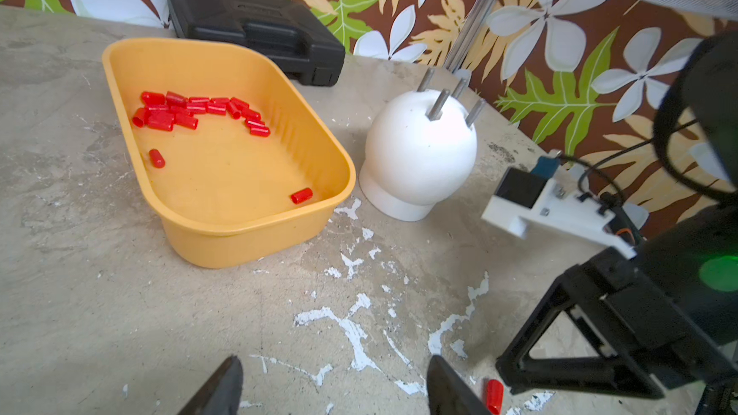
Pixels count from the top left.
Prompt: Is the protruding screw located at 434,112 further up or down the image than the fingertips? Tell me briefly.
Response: The protruding screw located at 434,112 is further up in the image.

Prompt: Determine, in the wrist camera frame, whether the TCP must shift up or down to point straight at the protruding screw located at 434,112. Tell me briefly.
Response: Needs to go up.

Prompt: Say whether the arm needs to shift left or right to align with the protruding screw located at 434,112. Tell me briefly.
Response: Hmm, right.

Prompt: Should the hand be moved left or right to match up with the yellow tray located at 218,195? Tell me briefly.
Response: Looks like left.

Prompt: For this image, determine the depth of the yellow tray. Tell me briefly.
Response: Around 26.8 cm.

